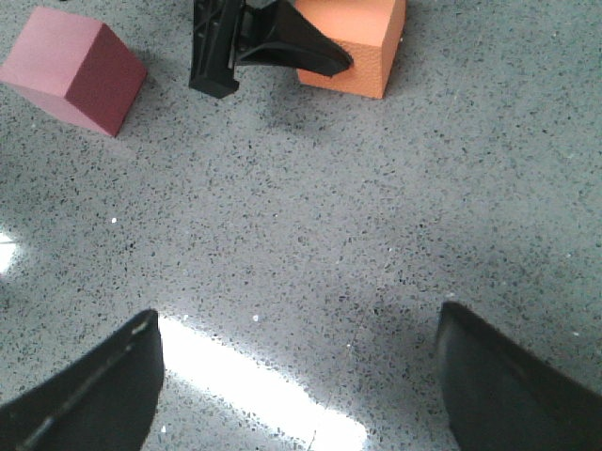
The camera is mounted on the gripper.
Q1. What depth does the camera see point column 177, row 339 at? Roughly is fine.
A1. 30 centimetres

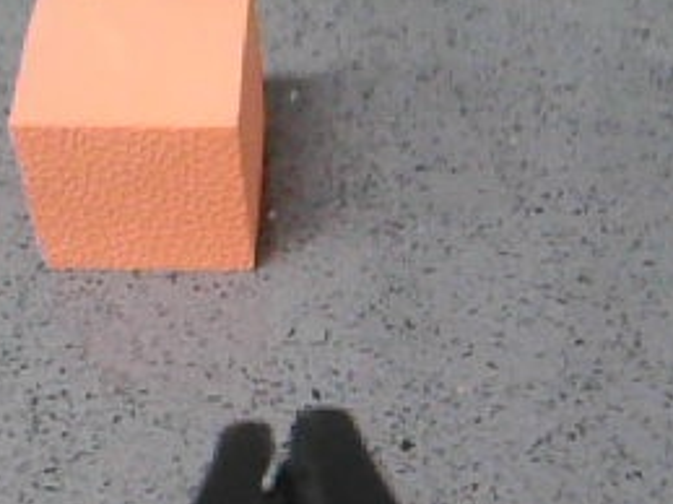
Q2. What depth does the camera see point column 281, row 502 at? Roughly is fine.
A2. 10 centimetres

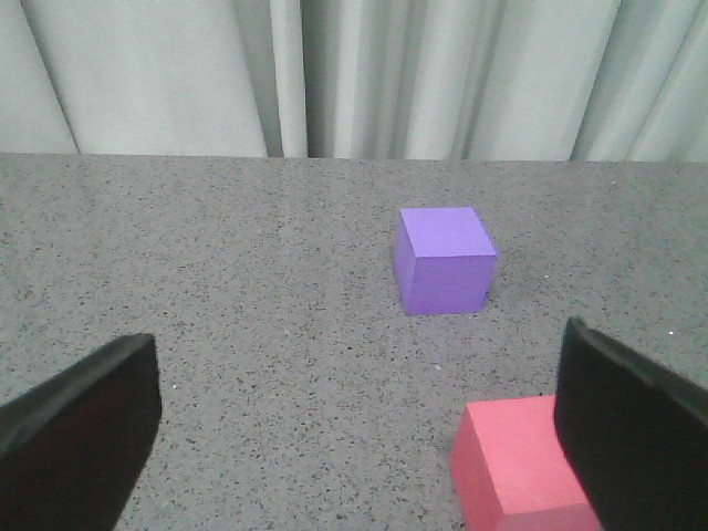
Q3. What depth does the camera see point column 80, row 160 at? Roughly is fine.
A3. 56 centimetres

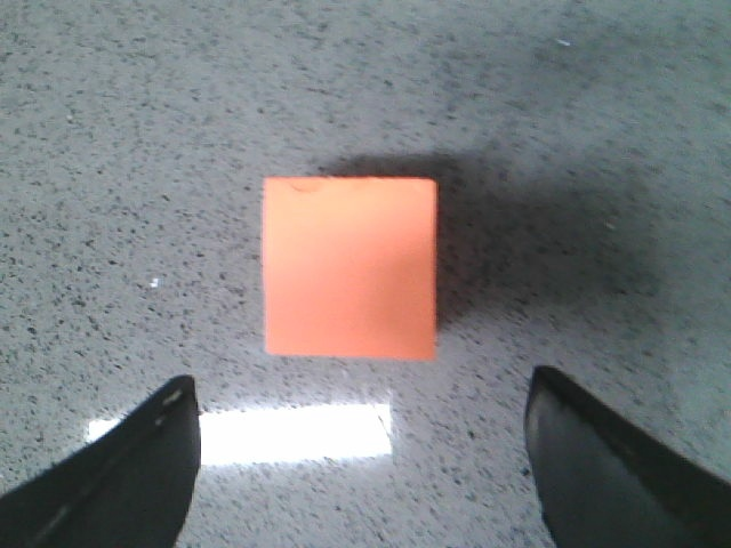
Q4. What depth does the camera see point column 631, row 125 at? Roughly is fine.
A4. 25 centimetres

